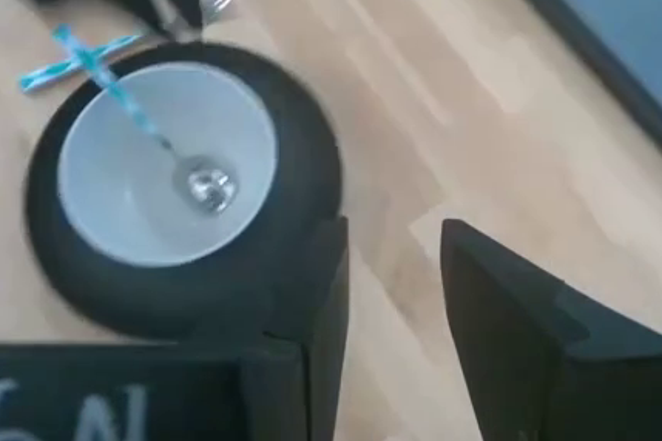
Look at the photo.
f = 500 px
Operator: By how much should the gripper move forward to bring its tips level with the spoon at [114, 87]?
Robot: 269 mm
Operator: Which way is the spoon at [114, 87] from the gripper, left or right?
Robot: Left
